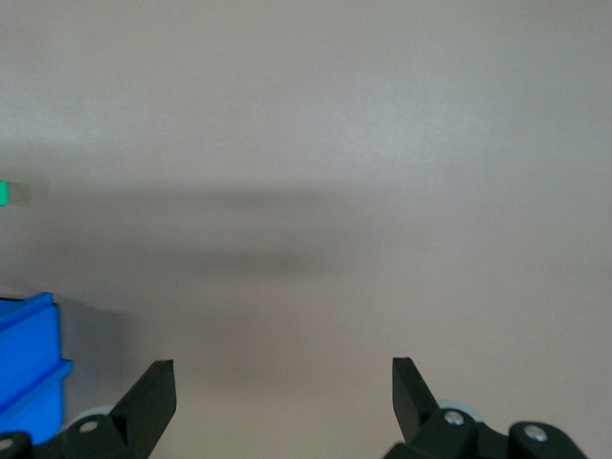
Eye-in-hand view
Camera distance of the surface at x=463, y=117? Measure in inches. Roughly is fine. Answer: 19 in
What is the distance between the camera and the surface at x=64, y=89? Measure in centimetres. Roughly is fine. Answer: 52 cm
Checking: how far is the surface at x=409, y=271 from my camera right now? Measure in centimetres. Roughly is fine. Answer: 53 cm
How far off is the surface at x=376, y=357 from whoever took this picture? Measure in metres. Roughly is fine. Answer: 0.56 m
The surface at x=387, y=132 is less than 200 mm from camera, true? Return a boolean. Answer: false
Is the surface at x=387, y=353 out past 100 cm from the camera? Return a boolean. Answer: false
